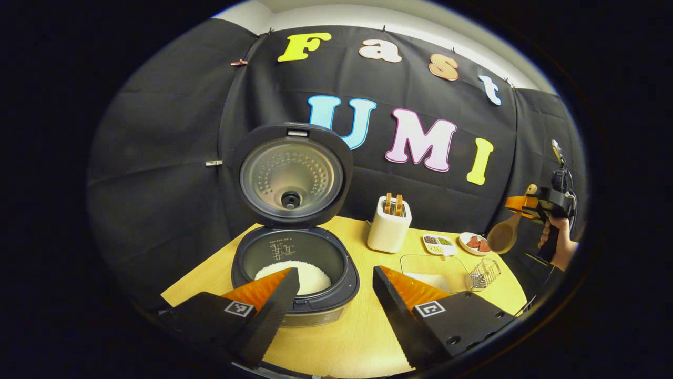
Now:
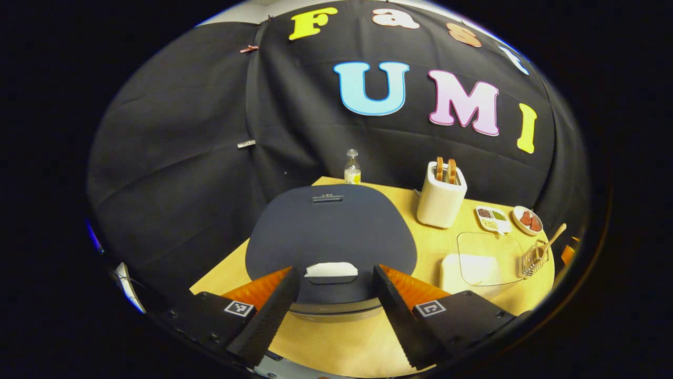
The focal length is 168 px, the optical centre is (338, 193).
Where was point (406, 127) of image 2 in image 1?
[363, 163]
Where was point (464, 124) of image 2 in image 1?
[416, 161]
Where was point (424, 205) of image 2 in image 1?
[373, 234]
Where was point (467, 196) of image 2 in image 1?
[412, 226]
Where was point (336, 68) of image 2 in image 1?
[310, 100]
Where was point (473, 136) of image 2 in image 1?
[424, 172]
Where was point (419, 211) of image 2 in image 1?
[369, 238]
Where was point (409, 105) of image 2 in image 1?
[369, 142]
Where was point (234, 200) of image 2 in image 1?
[195, 216]
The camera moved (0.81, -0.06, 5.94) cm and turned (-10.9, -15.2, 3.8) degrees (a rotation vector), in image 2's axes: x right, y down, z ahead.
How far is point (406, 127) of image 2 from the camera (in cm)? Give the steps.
Same point in image 1: (363, 163)
Lens distortion: too large to triangulate
Depth by eye ~ 60.5 cm
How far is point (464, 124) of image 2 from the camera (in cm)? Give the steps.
Same point in image 1: (416, 161)
Lens distortion: too large to triangulate
Depth by eye ~ 49.3 cm
